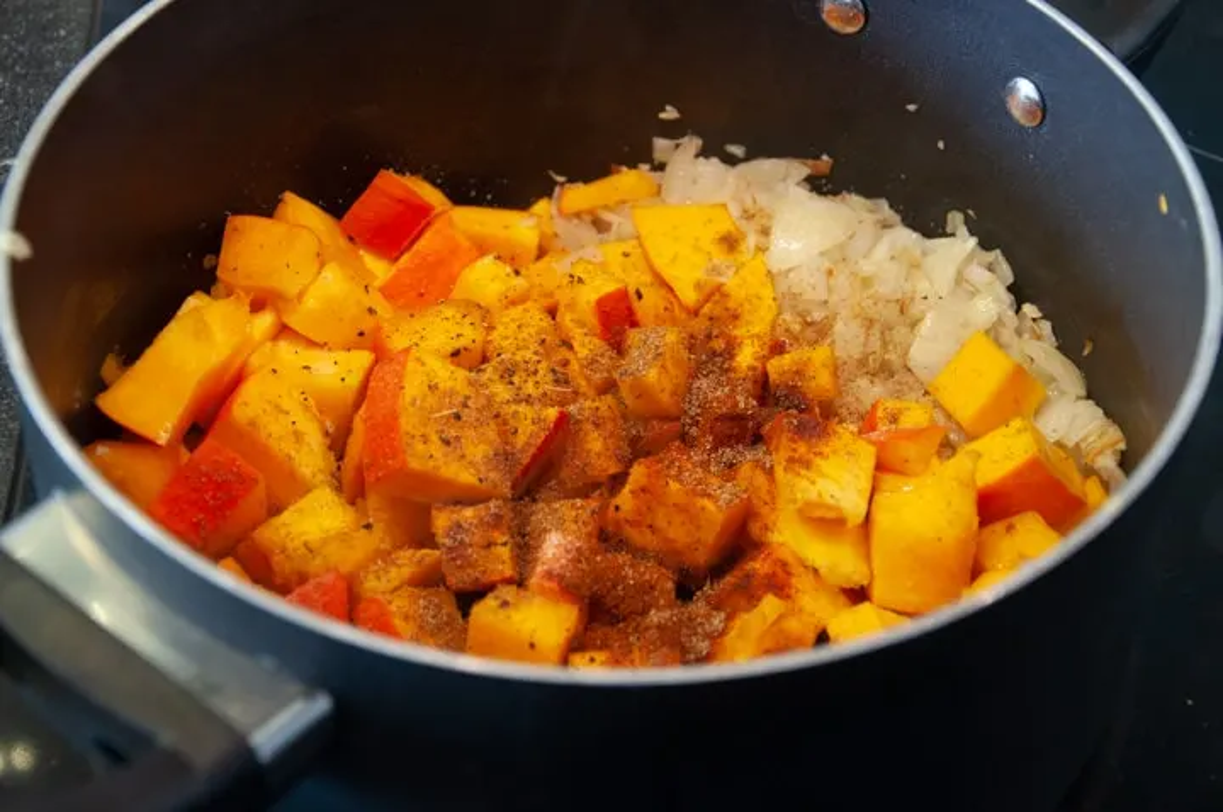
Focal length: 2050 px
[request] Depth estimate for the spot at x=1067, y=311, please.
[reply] About 41.1 centimeters from the camera.
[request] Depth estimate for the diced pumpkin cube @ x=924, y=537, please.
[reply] About 35.3 centimeters from the camera.
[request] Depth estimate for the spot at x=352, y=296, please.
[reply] About 40.0 centimeters from the camera.
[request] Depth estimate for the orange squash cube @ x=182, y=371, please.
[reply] About 37.5 centimeters from the camera.
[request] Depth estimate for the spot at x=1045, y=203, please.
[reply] About 40.8 centimeters from the camera.
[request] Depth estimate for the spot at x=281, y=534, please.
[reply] About 35.5 centimeters from the camera.
